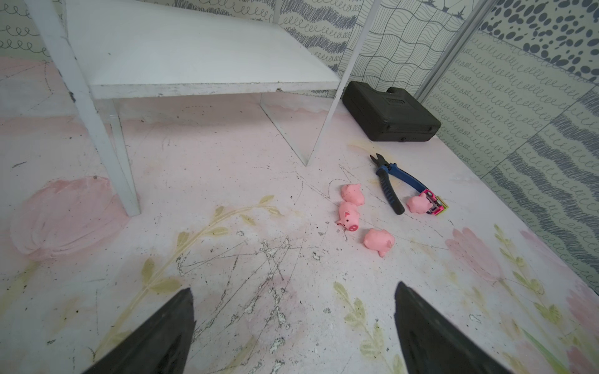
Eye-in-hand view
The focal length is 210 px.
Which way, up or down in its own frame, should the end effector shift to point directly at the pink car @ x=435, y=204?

Move the gripper down.

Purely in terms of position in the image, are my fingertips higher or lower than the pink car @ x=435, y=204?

In the image, the fingertips appear lower than the pink car @ x=435, y=204.

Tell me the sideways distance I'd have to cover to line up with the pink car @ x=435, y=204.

Just about 28.0 cm right.

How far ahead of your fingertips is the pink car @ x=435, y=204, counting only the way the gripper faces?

About 29.1 cm along the axis.

